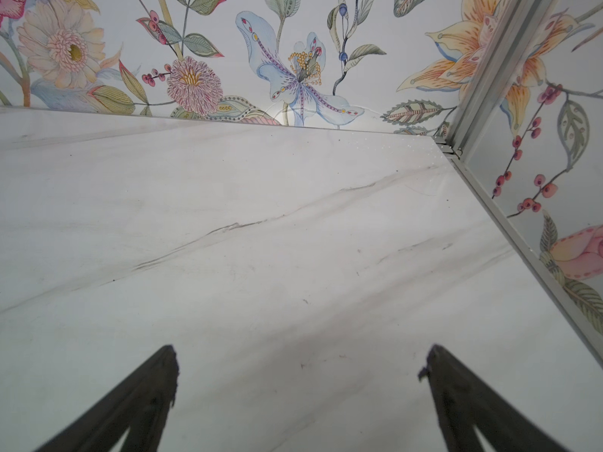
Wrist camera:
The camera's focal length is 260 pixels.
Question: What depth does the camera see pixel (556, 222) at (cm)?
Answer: 30.1 centimetres.

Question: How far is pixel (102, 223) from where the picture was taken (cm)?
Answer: 24.8 centimetres.

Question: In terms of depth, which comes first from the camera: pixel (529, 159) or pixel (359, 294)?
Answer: Pixel (359, 294).

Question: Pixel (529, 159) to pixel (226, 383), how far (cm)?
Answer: 42.7 centimetres.

